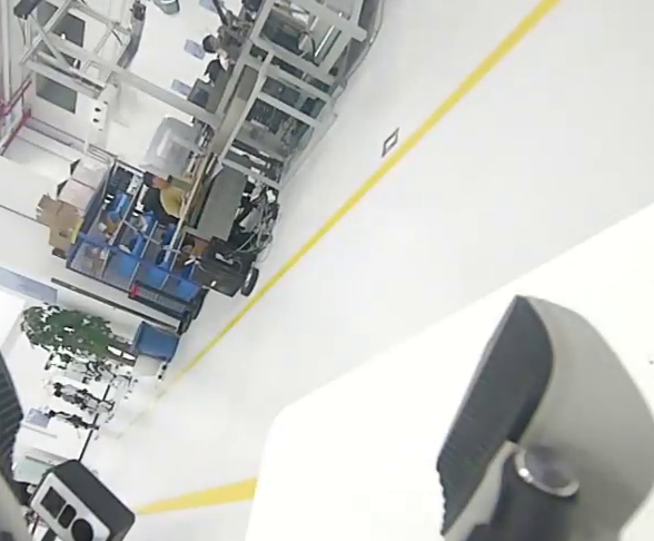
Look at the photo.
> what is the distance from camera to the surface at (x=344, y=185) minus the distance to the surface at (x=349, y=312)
The surface at (x=344, y=185) sits 2.5 ft further back.
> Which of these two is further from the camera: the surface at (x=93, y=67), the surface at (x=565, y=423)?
The surface at (x=93, y=67) is more distant.
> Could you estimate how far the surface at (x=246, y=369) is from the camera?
Roughly 10.5 ft.
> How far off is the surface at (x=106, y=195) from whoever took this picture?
About 16.1 ft from the camera.
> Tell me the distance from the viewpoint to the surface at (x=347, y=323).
I'd estimate 7.4 ft.
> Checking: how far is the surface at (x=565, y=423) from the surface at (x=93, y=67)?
Straight line: 16.5 ft.
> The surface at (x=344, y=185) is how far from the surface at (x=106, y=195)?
Roughly 10.0 ft in a straight line.
